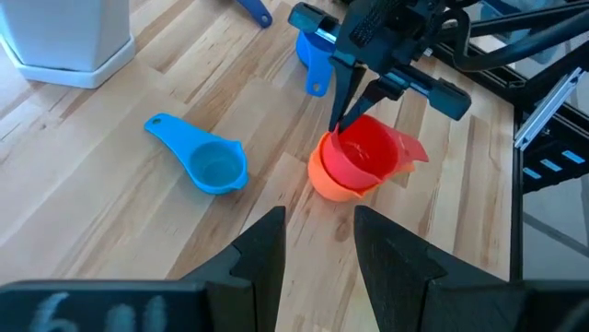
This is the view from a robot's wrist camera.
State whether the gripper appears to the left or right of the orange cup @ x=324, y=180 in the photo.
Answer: Left.
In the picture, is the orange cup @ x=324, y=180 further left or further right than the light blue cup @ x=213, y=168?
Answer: Right.
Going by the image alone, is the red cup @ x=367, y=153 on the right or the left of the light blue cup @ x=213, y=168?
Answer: Right.
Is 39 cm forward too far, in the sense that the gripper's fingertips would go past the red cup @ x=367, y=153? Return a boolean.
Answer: True
